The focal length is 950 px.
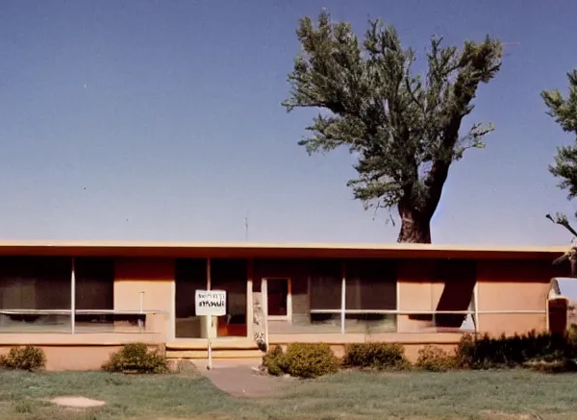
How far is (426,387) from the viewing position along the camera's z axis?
1863 centimetres

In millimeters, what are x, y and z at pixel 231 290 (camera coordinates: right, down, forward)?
(-1458, 2058, 24162)

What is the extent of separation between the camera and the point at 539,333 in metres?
24.6

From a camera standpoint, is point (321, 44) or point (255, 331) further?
point (321, 44)

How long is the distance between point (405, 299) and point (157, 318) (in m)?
6.33

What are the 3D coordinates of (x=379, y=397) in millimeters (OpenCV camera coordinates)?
(1646, 3397, 17178)

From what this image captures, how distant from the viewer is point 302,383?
19520mm

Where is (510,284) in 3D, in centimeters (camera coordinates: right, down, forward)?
(576, 192, 2471)

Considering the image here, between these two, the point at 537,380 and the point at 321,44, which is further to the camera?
the point at 321,44

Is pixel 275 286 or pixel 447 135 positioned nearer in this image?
pixel 275 286

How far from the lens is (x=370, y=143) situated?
3272 centimetres

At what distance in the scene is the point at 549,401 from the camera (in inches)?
666

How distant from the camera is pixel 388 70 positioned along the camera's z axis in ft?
106

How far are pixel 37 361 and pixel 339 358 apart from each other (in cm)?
714

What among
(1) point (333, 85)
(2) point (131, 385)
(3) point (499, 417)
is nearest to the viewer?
(3) point (499, 417)

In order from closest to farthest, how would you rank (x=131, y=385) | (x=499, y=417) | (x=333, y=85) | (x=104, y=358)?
(x=499, y=417) → (x=131, y=385) → (x=104, y=358) → (x=333, y=85)

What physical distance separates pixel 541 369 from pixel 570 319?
32.4 metres

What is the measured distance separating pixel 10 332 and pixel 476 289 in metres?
11.7

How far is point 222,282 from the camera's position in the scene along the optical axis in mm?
24179

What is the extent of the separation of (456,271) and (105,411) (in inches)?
470

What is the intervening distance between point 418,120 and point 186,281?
39.5ft

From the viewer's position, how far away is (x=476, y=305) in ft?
79.7

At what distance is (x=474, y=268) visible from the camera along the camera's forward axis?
2460 cm
